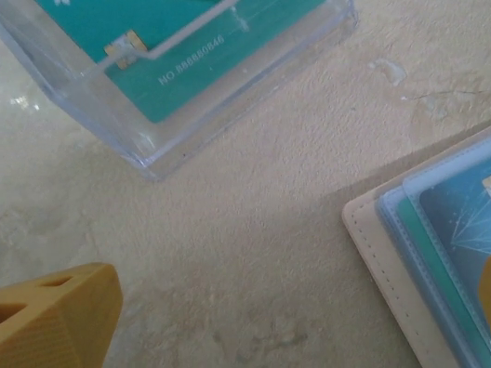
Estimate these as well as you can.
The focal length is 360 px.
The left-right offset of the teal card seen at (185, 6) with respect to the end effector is 0.036 meters left.
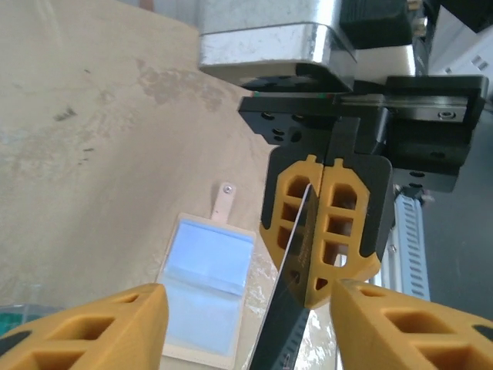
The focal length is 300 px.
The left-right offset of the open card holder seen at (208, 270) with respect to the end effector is 0.044 meters left.
